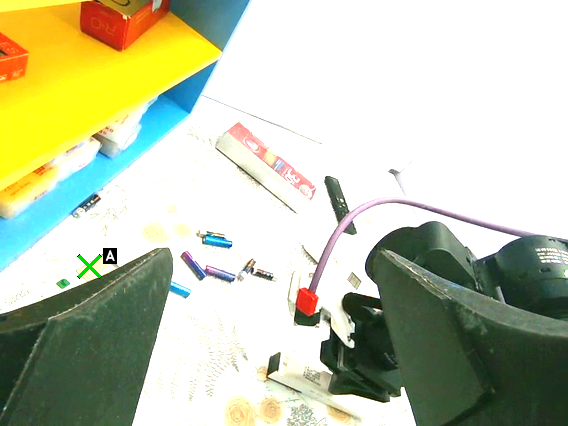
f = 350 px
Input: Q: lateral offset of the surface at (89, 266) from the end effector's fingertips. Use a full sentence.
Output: The off-center distance of the surface at (89, 266) from the gripper centerline is 19 centimeters to the left.
